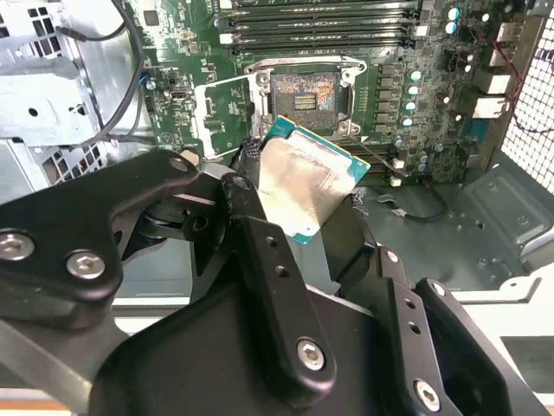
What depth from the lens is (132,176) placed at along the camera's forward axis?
8.8 centimetres

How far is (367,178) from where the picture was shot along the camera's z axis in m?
0.346

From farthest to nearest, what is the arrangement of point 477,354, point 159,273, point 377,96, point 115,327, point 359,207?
point 377,96 → point 159,273 → point 359,207 → point 477,354 → point 115,327

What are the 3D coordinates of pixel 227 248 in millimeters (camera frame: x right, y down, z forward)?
(-13, 11, 94)

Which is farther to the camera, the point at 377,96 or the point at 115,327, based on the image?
the point at 377,96

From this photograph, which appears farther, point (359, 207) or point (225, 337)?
point (359, 207)

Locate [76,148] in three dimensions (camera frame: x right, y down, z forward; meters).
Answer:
(-0.178, -0.052, 0.306)

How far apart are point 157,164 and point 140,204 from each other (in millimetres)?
18

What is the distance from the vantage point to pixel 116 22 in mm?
282

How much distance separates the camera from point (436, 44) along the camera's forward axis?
276mm

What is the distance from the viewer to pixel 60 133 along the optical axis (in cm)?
23.9

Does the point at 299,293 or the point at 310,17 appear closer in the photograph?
the point at 299,293

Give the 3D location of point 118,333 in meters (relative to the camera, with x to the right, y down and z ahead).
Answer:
(-0.029, 0.023, 0.062)

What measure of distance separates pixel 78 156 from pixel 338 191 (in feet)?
0.865

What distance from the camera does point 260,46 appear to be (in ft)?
0.910

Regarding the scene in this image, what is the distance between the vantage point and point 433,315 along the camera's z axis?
0.104m

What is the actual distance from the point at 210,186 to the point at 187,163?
0.012 metres

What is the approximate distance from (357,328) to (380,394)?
0.017m

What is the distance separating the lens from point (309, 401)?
5.8cm

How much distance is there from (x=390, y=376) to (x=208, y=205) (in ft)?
0.221

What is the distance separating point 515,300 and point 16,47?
15.32 inches

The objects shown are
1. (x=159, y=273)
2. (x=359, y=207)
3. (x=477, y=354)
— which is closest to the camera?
(x=477, y=354)

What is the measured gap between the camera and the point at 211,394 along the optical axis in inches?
2.15
